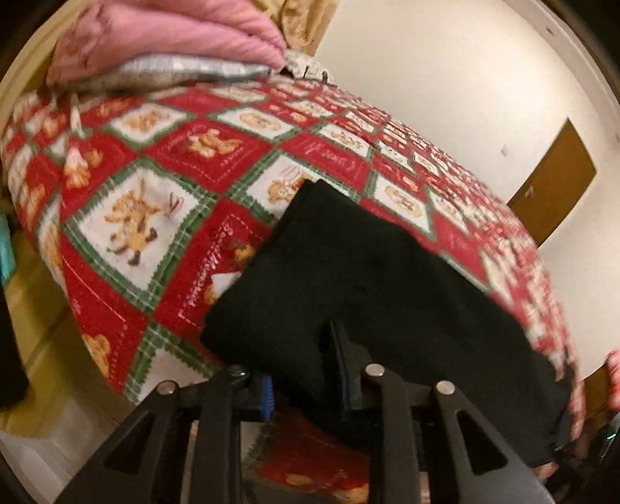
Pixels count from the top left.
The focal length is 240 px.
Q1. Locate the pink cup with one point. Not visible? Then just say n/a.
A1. n/a

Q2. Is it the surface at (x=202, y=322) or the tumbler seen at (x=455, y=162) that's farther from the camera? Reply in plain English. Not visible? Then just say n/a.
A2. n/a

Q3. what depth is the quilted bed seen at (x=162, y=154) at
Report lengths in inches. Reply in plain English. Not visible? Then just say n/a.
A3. The distance from the camera to the quilted bed seen at (x=162, y=154) comes out to 6.1 inches.

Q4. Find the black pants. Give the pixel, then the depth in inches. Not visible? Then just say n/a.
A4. (x=364, y=279), 5.3 inches

